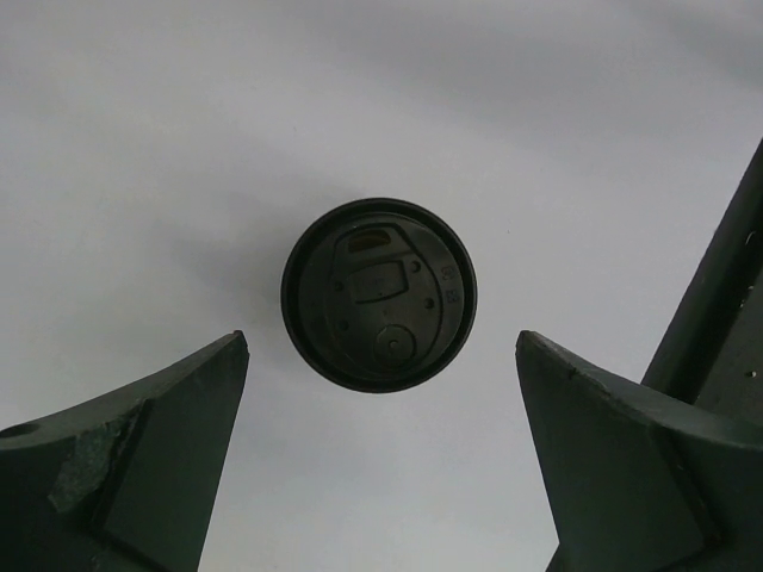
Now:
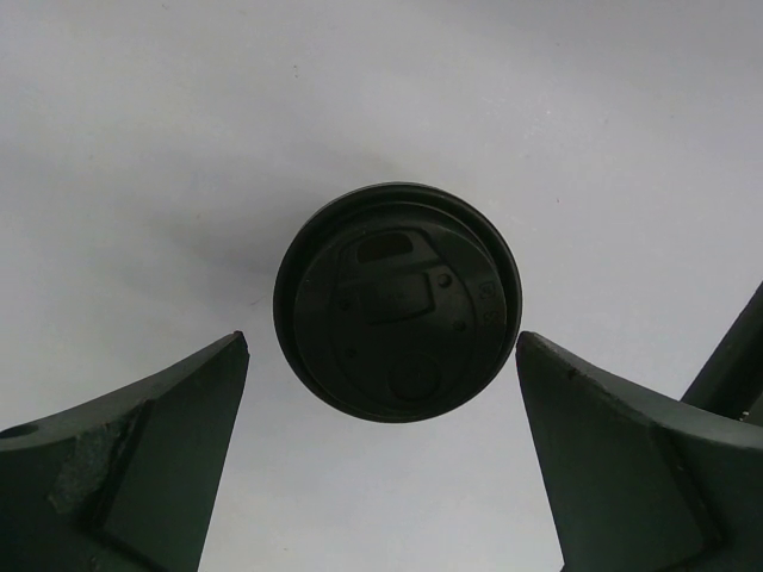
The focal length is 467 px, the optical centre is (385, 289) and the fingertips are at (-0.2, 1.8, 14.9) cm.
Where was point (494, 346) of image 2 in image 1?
[456, 318]
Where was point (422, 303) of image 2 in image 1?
[399, 284]
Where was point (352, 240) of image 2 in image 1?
[344, 233]
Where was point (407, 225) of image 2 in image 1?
[385, 222]
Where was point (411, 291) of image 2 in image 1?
[390, 275]
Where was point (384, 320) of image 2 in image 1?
[369, 298]
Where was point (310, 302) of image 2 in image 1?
[311, 284]
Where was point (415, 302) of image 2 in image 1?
[393, 284]
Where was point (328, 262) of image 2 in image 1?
[326, 251]
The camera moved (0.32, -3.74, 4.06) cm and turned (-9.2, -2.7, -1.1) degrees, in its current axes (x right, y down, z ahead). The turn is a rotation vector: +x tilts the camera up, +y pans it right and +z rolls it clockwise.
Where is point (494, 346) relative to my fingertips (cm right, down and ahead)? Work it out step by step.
Match in image 1: (456, 318)
Lens distortion: small
Without the rotation = (456, 318) rotated by (9.2, 2.7, 1.1) degrees = (479, 244)
Parallax in y = 244 - 346 = -102 px
Pixels from centre = 244 - 289 = -45 px
Depth = (focal length * move down - pixels from centre * move ahead) / parallax = (467 * (-3.74) - (-45) * 4.06) / (-102) = (-1746.58 - (-182.7)) / (-102) = -1563.88 / (-102) = 15.3 cm
Right of the camera = (x - centre x) * depth / focal length = (494 - 385) * 15.3 / 467 = 3.6 cm
Down from the camera = (y - centre y) * depth / focal length = (346 - 289) * 15.3 / 467 = 1.9 cm
Offset = (right, down, depth) - fingertips = (3.6, 1.9, 15.3) - (-0.2, 1.8, 14.9) = (3.8, 0.1, 0.4) cm
Would closing now pinch that exact spot? maybe
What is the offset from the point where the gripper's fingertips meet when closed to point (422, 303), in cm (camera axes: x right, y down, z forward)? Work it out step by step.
Match in image 1: (399, 284)
Lens distortion: small
Without the rotation = (399, 284) rotated by (9.2, 2.7, 1.1) degrees = (422, 209)
Parallax in y = 209 - 303 = -94 px
Pixels from centre = 209 - 289 = -80 px
Depth = (focal length * move down - pixels from centre * move ahead) / parallax = (467 * (-3.74) - (-80) * 4.06) / (-94) = (-1746.58 - (-324.8)) / (-94) = -1421.78 / (-94) = 15.1 cm
Right of the camera = (x - centre x) * depth / focal length = (422 - 385) * 15.1 / 467 = 1.2 cm
Down from the camera = (y - centre y) * depth / focal length = (303 - 289) * 15.1 / 467 = 0.5 cm
Offset = (right, down, depth) - fingertips = (1.2, 0.5, 15.1) - (-0.2, 1.8, 14.9) = (1.4, -1.3, 0.2) cm
Would closing now pinch that exact spot? maybe
